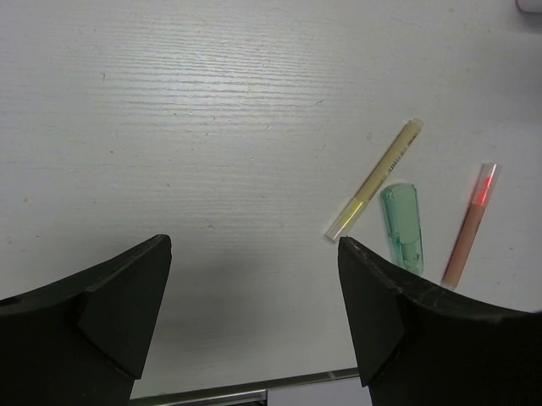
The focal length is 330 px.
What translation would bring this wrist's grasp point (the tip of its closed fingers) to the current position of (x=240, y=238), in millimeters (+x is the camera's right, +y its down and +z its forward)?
(-13, 7, 102)

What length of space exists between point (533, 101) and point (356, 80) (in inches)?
6.87

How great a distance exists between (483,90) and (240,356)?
0.990ft

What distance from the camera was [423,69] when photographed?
0.27 meters

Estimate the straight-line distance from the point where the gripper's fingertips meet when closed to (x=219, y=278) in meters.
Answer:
0.11

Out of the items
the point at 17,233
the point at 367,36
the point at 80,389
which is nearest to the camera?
the point at 80,389

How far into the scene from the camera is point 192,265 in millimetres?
247

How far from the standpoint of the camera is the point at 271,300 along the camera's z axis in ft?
0.87

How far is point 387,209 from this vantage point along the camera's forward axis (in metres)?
0.27

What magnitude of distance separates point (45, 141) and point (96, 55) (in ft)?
0.21

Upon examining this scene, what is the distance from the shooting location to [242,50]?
0.23 meters

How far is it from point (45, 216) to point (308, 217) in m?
0.19

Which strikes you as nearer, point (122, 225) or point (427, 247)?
point (122, 225)

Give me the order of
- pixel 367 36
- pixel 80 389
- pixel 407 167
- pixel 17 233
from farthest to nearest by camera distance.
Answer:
pixel 407 167, pixel 367 36, pixel 17 233, pixel 80 389

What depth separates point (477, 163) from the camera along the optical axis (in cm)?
29.1

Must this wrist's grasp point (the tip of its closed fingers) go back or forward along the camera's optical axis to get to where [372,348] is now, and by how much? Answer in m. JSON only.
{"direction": "back", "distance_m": 0.050}

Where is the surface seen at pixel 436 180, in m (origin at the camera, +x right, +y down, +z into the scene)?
(0.148, -0.022, 0.284)

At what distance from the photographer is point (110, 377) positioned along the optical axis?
9.5 centimetres

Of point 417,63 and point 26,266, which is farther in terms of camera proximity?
point 417,63

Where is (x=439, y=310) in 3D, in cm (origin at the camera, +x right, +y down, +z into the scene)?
(3.5, 2.1, 6.6)

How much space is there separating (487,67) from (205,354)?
1.093ft

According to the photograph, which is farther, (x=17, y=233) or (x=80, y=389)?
(x=17, y=233)

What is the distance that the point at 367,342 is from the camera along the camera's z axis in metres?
0.10

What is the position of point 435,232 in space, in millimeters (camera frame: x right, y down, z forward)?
(151, 23, 292)

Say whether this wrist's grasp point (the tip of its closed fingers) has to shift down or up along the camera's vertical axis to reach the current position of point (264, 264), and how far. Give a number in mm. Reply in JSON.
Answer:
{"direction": "down", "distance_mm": 29}

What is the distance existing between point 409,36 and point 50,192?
287 mm

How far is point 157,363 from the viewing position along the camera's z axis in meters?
0.25
